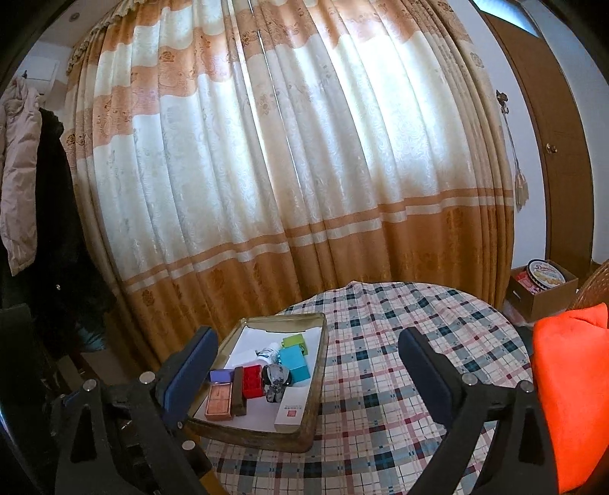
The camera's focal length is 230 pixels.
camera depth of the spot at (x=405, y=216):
72.3 centimetres.
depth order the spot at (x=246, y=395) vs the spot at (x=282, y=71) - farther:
The spot at (x=282, y=71).
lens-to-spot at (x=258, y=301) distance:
81.8 centimetres.
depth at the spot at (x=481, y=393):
5.4 centimetres.
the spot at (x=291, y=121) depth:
65.2 centimetres.
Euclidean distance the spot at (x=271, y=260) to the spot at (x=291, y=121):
48.2 centimetres.
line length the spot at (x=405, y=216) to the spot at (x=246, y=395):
69.0 centimetres.
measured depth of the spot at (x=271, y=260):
82.2 centimetres.
